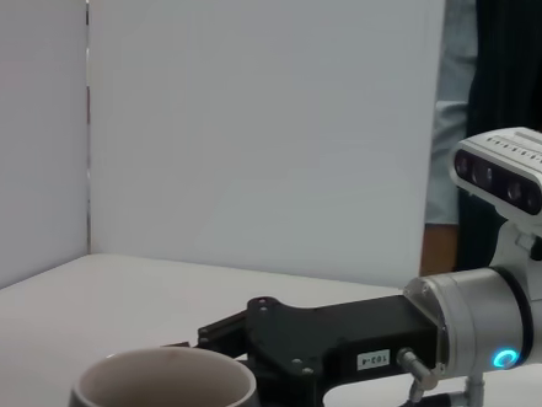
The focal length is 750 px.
camera to point (424, 337) distance pls
Measure in inches.
It's about 14.9 in away.
distance from camera to point (423, 106) (inches)?
Somewhere near 32.0 in.
Who's closer to the camera, point (535, 82) or point (326, 335)?
Point (326, 335).
